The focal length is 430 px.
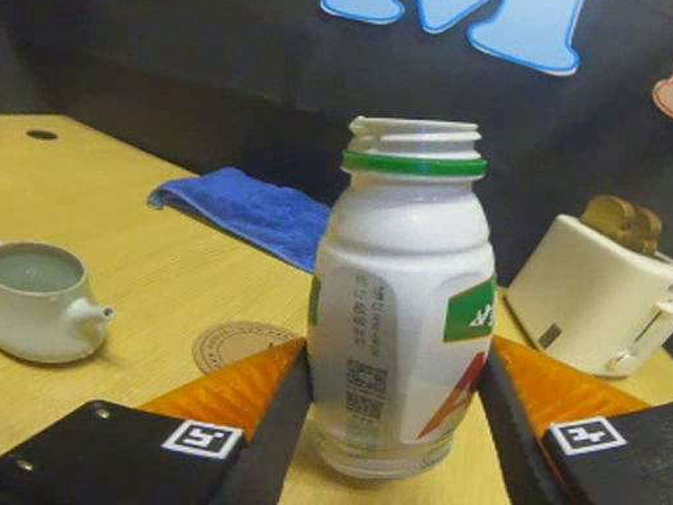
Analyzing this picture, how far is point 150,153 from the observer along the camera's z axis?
2.108 ft

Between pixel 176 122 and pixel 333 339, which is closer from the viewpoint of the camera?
pixel 333 339

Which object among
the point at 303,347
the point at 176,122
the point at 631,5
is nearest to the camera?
the point at 303,347

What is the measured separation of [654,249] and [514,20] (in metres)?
0.361

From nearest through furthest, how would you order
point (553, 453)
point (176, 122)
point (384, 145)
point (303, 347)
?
point (553, 453)
point (384, 145)
point (303, 347)
point (176, 122)

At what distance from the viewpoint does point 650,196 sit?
44.6 centimetres

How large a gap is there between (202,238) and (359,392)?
0.993 ft

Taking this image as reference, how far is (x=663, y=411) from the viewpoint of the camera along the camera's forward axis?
0.229 ft

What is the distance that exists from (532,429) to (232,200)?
0.403 m

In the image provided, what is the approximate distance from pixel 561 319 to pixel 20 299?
413mm

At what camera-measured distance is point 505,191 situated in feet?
1.669

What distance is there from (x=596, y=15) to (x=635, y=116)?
163 mm

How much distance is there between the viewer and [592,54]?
0.419 meters

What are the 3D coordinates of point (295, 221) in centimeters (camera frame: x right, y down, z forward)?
(-4.4, -3.8, 45.5)

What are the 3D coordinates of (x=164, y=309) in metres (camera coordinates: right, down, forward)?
(-0.111, 0.043, 0.260)

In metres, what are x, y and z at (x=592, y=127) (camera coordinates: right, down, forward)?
(0.320, -0.176, 0.448)

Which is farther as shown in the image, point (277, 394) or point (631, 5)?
point (631, 5)

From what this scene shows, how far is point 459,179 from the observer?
101 mm

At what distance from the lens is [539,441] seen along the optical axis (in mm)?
78

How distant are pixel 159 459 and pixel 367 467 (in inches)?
3.49

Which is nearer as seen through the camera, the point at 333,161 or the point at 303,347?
the point at 303,347

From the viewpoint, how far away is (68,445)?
0.217 feet

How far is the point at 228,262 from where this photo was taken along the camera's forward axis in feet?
1.169
